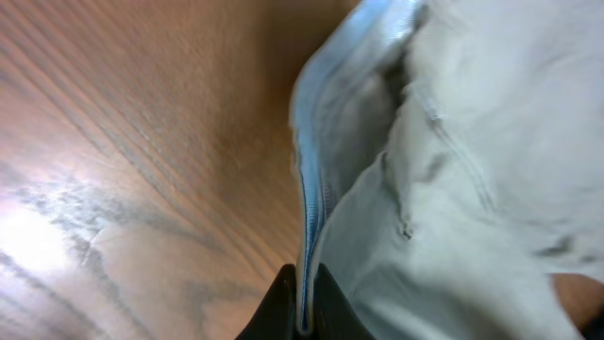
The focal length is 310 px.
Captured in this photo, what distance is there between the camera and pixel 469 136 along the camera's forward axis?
0.28 metres

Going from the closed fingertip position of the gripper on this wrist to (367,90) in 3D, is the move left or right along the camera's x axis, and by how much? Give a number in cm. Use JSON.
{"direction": "right", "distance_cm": 5.0}

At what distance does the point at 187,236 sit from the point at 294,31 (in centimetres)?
15.9

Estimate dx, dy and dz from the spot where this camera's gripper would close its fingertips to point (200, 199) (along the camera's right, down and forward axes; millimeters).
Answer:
(-68, -14, 107)

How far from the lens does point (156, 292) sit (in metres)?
0.20

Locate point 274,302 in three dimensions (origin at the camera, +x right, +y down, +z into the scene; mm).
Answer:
(-7, 30, 69)

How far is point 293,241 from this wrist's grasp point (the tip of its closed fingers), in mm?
140

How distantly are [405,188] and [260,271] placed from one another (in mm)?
138

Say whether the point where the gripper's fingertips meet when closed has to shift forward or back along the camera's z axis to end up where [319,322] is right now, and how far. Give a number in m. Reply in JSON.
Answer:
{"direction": "back", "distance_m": 0.033}

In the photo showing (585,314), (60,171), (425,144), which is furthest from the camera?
(585,314)

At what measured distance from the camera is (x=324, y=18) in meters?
0.22

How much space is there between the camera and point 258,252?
22.2 centimetres

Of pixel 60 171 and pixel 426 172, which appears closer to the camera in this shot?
pixel 60 171

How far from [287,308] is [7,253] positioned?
0.18 meters

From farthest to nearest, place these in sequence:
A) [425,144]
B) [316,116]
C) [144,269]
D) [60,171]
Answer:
[425,144] > [316,116] > [144,269] > [60,171]

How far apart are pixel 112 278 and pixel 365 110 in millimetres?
207

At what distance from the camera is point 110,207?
182 mm

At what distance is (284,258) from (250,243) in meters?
0.03

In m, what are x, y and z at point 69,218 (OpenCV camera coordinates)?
(-0.135, 0.028, 0.174)

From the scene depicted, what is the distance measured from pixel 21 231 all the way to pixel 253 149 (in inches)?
5.40

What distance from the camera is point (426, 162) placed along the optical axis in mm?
265

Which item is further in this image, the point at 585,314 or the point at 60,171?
the point at 585,314

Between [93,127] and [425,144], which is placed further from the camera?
[425,144]

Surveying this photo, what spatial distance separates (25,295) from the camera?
169 millimetres

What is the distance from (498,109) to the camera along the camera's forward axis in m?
0.28

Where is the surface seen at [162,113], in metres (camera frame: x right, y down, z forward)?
(-0.087, -0.035, 0.188)

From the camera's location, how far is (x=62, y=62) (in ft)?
0.54
